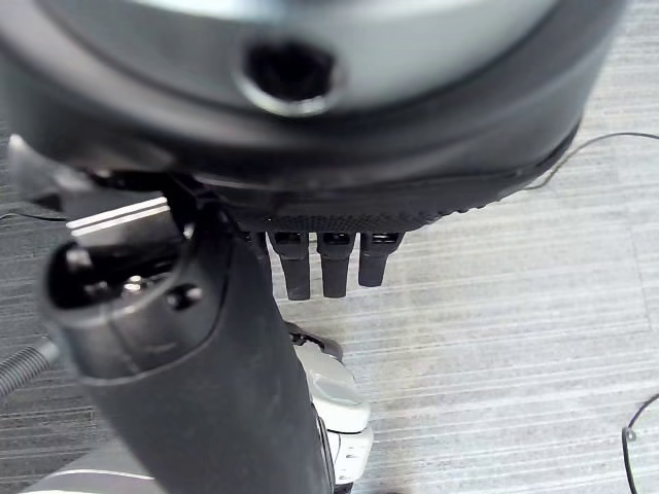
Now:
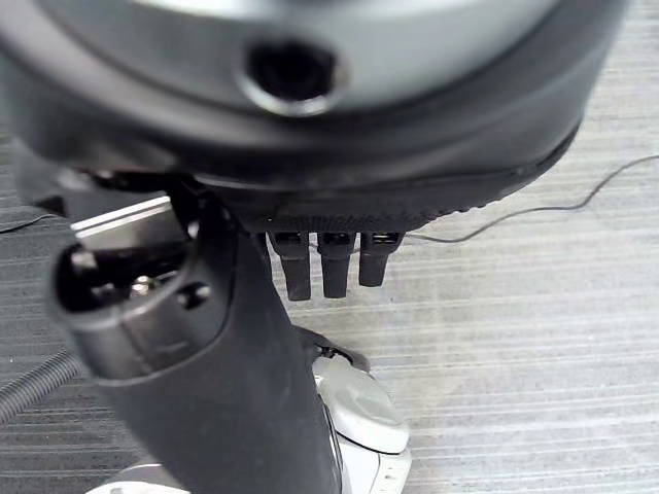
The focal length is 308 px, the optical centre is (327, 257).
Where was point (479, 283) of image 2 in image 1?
[446, 265]
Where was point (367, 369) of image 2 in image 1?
[338, 355]
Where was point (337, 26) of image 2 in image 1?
moved
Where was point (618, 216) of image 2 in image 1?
[577, 195]
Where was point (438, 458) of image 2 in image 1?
[412, 438]
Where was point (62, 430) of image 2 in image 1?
[33, 434]
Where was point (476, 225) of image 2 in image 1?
hidden
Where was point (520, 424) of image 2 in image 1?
[491, 400]
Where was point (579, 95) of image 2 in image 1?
on the gripper
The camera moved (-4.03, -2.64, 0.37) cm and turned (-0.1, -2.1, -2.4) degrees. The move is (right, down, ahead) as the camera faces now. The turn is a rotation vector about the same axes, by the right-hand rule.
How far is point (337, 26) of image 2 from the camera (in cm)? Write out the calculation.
In image 1: it moved, so can't triangulate
Estimated depth ≈ 4.2 cm
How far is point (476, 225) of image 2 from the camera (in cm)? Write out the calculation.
In image 1: hidden, so can't triangulate
Estimated depth ≈ 63.9 cm
